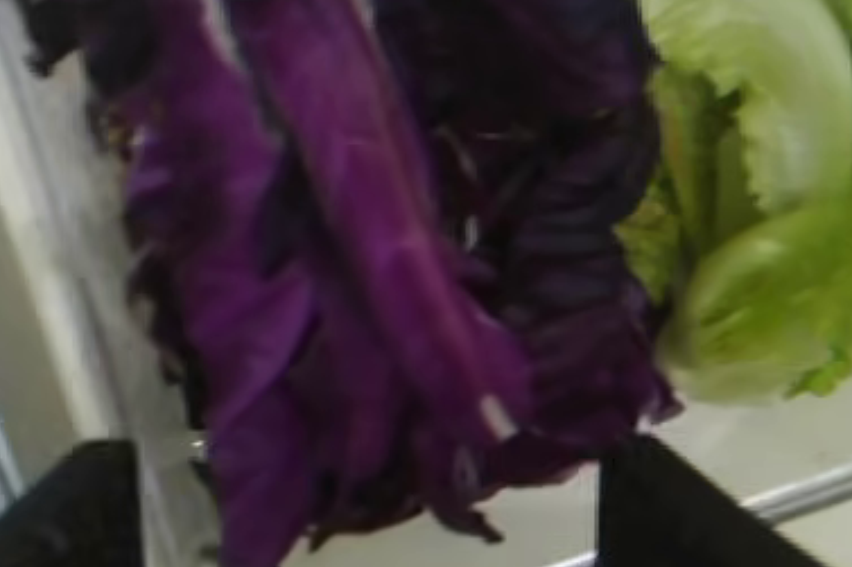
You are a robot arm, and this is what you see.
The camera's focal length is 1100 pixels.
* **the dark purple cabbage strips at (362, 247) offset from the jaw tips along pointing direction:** 73mm.
